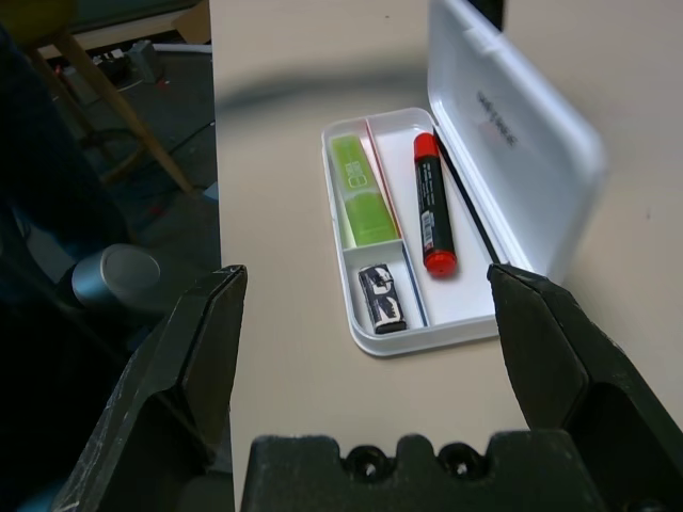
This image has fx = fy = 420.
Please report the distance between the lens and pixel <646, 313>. 8.1 in.
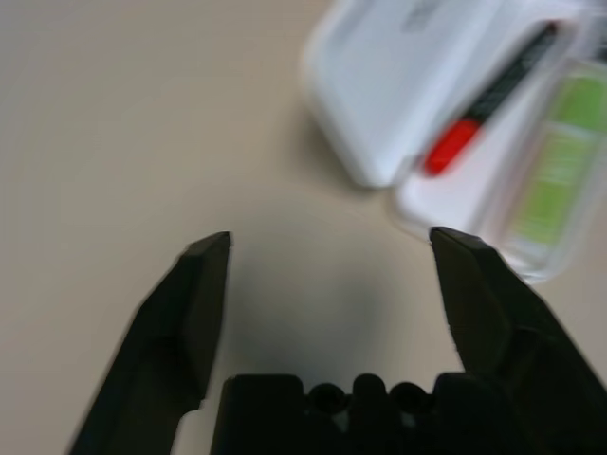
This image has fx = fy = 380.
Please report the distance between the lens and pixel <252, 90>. 9.4 in.
